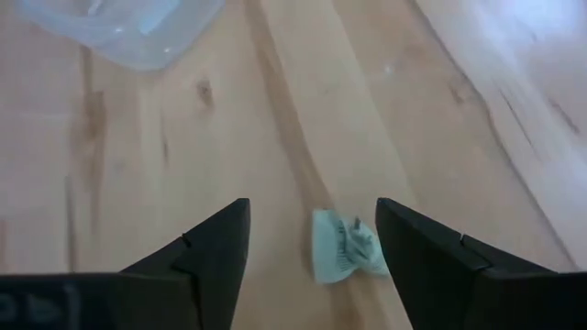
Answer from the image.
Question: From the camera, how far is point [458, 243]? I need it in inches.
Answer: I'd say 2.8 in.

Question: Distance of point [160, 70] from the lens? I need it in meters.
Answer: It's about 0.183 m away.

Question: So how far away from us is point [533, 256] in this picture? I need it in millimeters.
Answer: Estimated at 137 mm.

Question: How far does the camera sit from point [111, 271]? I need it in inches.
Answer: Roughly 5.9 in from the viewpoint.

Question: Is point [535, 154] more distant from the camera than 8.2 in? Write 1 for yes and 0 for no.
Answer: 0

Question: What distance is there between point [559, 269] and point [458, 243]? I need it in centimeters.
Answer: That's roughly 10.7 cm.

